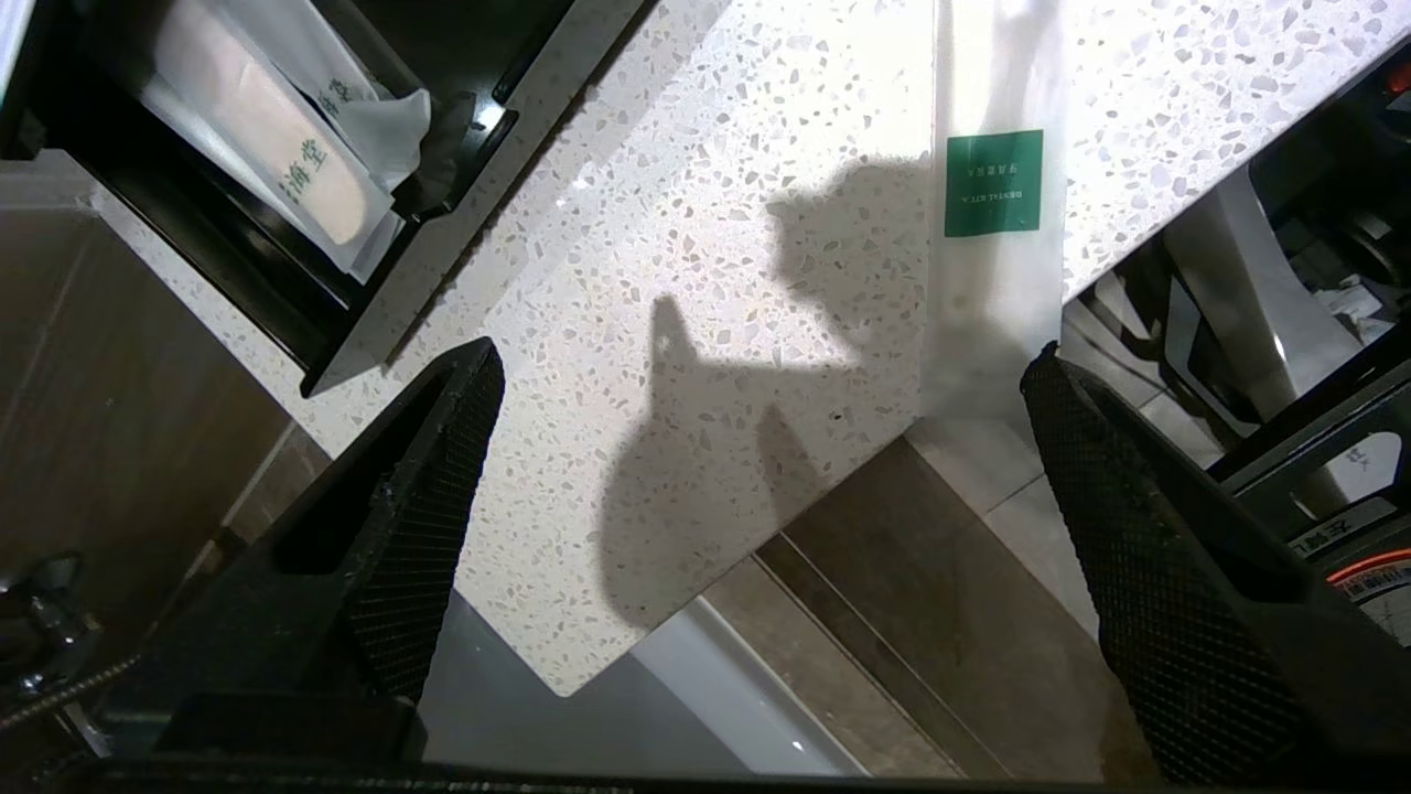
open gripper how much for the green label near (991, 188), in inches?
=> About 1.1 inches.
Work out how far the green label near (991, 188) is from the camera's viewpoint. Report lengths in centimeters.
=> About 20.7 centimeters.
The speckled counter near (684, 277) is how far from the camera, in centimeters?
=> About 25.0 centimeters.
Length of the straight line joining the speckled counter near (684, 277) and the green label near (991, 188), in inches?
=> About 4.0 inches.
